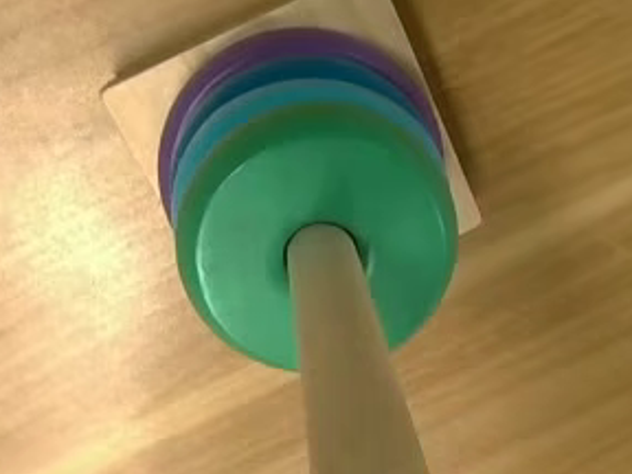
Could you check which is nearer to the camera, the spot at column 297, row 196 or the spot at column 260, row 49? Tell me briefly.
The spot at column 297, row 196, by the look of it.
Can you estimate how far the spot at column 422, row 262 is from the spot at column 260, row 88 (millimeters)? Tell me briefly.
Around 55 mm.
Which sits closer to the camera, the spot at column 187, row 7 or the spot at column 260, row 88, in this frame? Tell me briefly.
The nearer one is the spot at column 260, row 88.
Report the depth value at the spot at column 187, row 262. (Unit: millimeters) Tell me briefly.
About 174 mm from the camera.
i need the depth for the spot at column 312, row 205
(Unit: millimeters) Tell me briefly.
Around 170 mm.
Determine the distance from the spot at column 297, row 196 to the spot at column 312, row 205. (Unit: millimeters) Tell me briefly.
My estimate is 4 mm.
